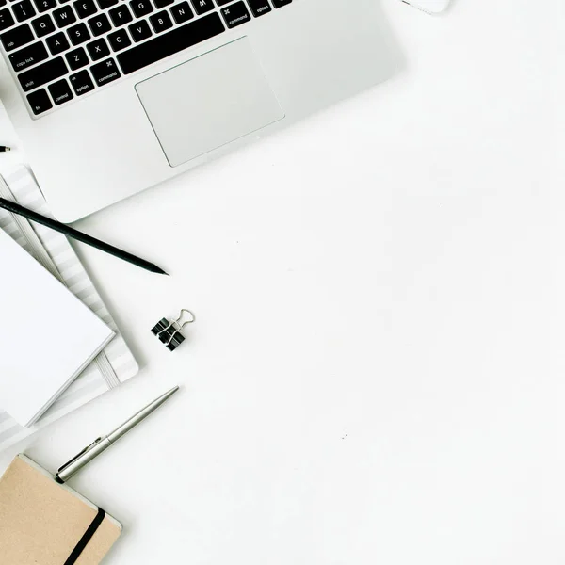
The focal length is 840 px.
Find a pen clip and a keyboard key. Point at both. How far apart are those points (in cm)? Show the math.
Pen clip: at (80, 454), depth: about 71.9 cm
Keyboard key: at (170, 42), depth: about 69.8 cm
Difference across the image: about 35.4 cm
Depth difference = 71.9 - 69.8 = 2.1 cm
Total distance = sqrt(difference across the image^2 + depth difference^2) = sqrt(35.4^2 + 2.1^2) = 35.5 cm
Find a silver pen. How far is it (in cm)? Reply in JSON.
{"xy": [108, 440], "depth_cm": 72.0}
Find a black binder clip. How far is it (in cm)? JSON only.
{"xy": [173, 330], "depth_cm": 72.9}
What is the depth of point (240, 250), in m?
0.738
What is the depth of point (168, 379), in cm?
73.3
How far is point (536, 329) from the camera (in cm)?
75.4
